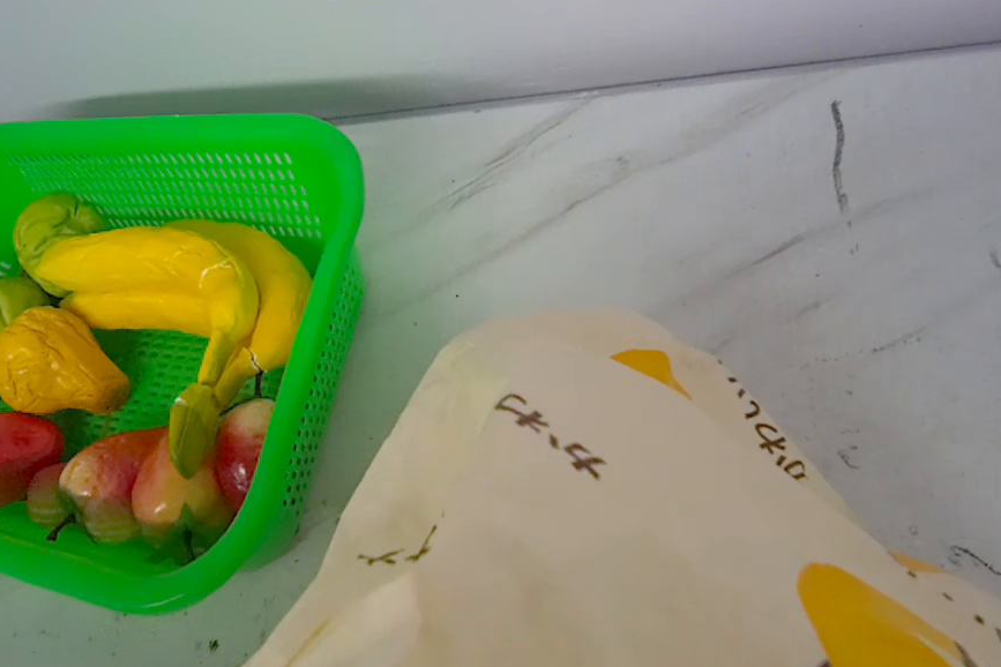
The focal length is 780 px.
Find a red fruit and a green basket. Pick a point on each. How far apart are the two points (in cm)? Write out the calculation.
Red fruit: at (7, 446), depth: about 49.3 cm
Green basket: at (269, 172), depth: about 47.8 cm
Offset across the image: about 23.2 cm
Depth offset = 49.3 - 47.8 = 1.5 cm
Distance = sqrt(offset across the image^2 + depth offset^2) = sqrt(23.2^2 + 1.5^2) = 23.2 cm
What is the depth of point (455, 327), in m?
0.468
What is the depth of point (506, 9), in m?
0.487
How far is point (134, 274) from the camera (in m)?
0.491
